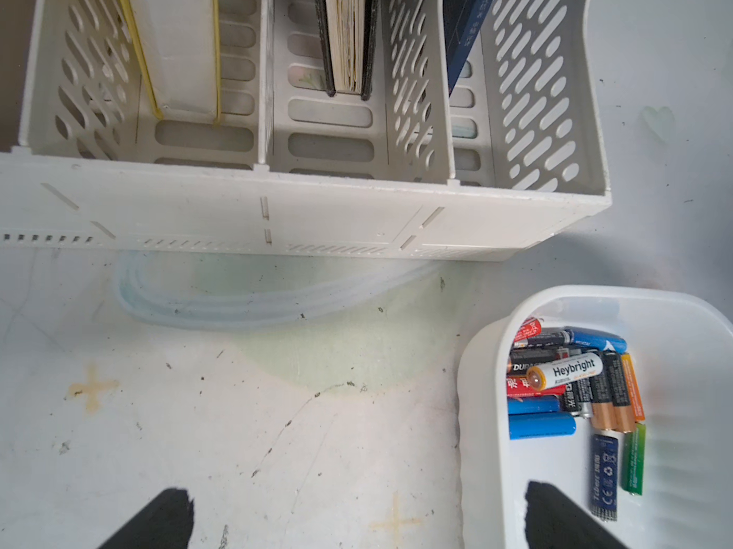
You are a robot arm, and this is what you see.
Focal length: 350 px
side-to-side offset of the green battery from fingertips The side-to-side move that centers the gripper on the green battery is 19 cm to the right.
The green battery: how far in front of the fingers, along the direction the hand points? The green battery lies ahead of the gripper tips, along the gripper axis, by 11 cm.
